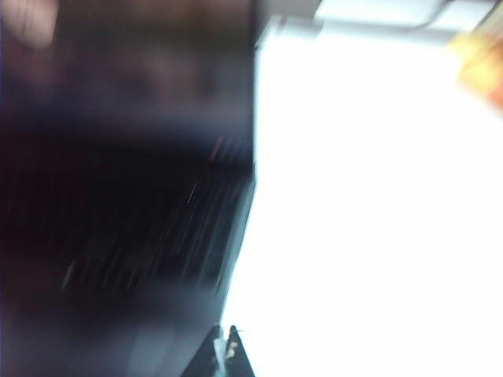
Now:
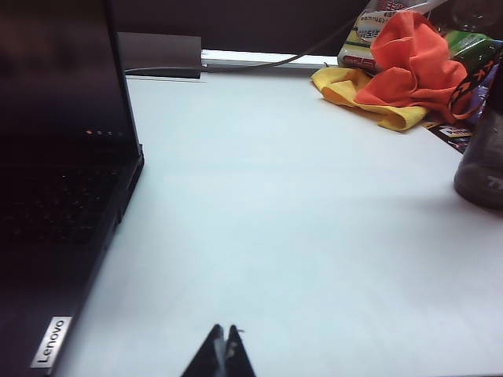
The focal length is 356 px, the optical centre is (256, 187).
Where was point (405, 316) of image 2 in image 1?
out of view
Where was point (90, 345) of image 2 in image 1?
out of view
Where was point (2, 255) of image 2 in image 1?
[145, 294]
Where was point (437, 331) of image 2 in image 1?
out of view
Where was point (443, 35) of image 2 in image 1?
out of view
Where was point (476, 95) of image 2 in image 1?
out of view
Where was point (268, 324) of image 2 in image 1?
out of view
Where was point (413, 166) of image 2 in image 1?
out of view
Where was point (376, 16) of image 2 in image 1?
out of view
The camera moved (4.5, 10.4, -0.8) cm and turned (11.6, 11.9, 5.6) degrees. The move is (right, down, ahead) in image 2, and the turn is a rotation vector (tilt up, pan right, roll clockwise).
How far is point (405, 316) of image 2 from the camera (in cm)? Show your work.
Same point in image 1: out of view, so can't triangulate
Depth ≈ 25.7 cm
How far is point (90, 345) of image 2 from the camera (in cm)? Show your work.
Same point in image 1: out of view, so can't triangulate
Depth ≈ 21.8 cm
